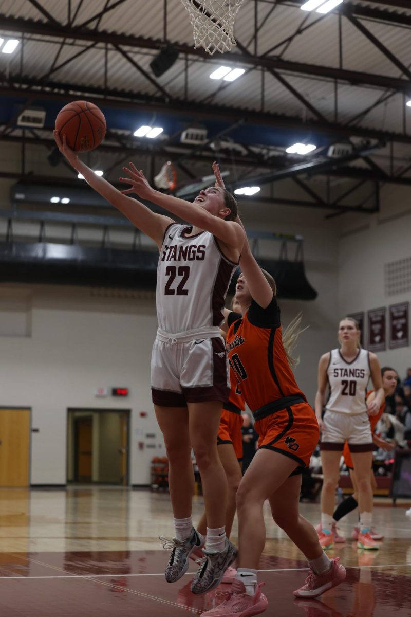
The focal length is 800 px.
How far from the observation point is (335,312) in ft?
90.4

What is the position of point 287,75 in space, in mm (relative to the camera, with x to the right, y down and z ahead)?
(1907, -5410, 18688)

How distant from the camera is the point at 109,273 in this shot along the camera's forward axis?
23.2 m

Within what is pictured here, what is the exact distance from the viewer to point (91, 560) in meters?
6.28

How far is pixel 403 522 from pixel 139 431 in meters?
14.7

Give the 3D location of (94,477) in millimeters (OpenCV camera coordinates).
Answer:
(-4160, 6361, 30172)

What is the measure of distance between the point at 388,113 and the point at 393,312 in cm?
635

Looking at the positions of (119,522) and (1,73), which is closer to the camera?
(119,522)

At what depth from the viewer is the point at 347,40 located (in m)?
17.0

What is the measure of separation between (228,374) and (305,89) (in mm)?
16529

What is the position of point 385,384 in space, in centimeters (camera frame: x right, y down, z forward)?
(217, 91, 970)

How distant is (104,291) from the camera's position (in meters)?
25.2

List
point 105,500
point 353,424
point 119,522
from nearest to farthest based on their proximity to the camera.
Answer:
point 353,424 < point 119,522 < point 105,500

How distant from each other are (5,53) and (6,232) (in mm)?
7603

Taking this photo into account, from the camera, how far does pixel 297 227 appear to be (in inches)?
1086

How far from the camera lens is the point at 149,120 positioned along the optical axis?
745 inches

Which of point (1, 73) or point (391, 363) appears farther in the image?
point (391, 363)

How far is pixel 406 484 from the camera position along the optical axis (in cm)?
1564

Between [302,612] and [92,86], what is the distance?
17.2m

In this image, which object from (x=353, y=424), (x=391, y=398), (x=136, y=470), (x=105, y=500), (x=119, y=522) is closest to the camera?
(x=353, y=424)

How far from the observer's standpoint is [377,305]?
2544 centimetres

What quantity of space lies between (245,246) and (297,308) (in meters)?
23.0
